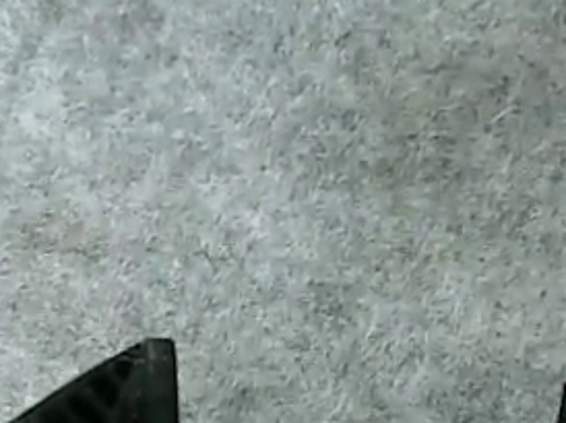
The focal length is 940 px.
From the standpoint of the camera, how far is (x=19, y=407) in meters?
0.186

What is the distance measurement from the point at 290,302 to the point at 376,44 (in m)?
0.052

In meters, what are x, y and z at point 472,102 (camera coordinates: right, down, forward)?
(0.033, -0.019, 0.167)

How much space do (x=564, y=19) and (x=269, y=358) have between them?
0.269 ft

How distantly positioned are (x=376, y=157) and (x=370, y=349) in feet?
0.132

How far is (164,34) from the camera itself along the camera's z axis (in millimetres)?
158

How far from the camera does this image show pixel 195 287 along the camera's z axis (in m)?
0.178

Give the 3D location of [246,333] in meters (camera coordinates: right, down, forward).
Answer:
(-0.007, 0.024, 0.182)

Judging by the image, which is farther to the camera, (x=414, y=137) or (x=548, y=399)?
(x=548, y=399)

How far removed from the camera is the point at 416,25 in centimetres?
16.1

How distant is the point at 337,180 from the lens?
0.171 metres

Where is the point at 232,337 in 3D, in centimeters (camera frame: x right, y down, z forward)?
(-1.0, 2.5, 18.3)

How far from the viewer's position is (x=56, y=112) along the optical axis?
16.2cm

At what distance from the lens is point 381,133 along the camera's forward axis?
16.8 cm

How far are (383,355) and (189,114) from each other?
2.46 inches

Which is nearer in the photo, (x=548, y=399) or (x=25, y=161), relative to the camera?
(x=25, y=161)

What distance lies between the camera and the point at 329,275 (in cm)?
17.9

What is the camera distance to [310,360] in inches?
7.32
